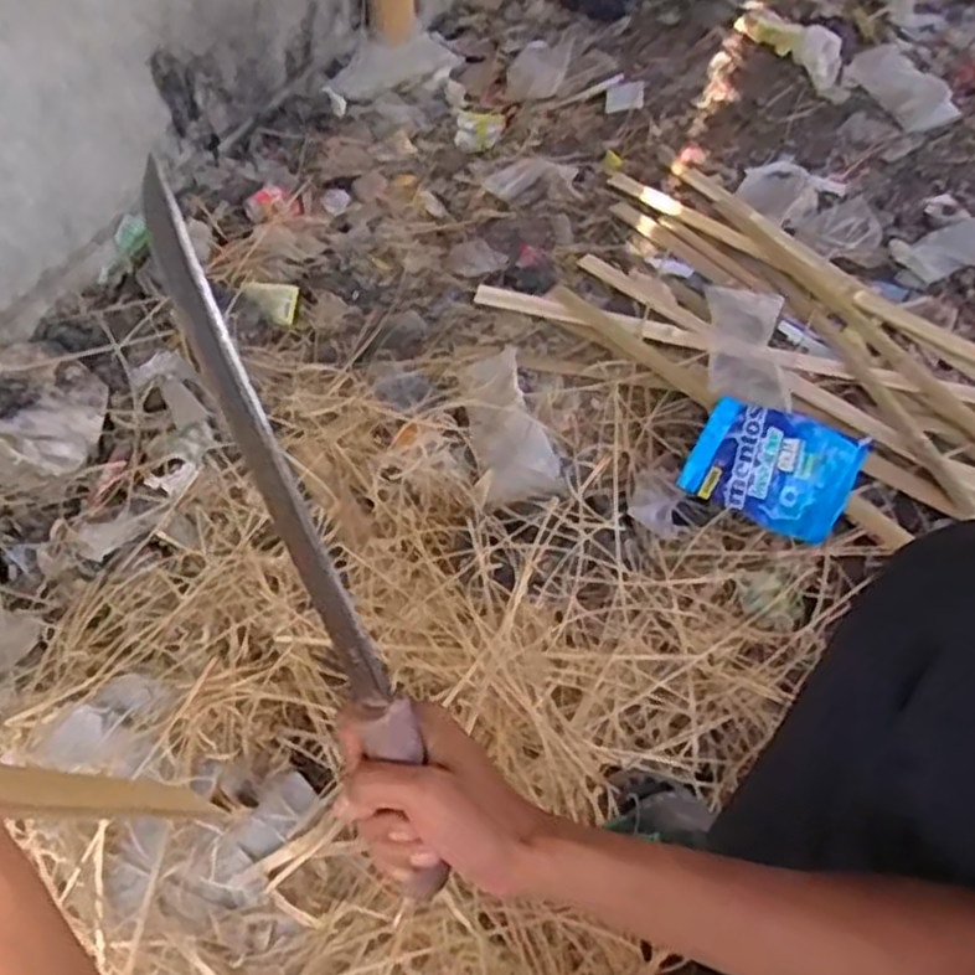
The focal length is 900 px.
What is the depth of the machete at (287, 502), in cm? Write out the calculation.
Opposite edges: (147, 163), (404, 764)
Physical span: about 33.3 cm
Span in pixels = sqrt((404 - 147)^2 + (764 - 163)^2) = 654 px
Depth = focal length * physical span / span in pixels = 900 * 33.3 / 654 = 45.8 cm
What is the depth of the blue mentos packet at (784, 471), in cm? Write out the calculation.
Opposite edges: (698, 436), (848, 498)
Physical span: about 20.2 cm
Span in pixels = sqrt((848 - 698)^2 + (498 - 436)^2) = 162 px
Depth = focal length * physical span / span in pixels = 900 * 20.2 / 162 = 112.2 cm
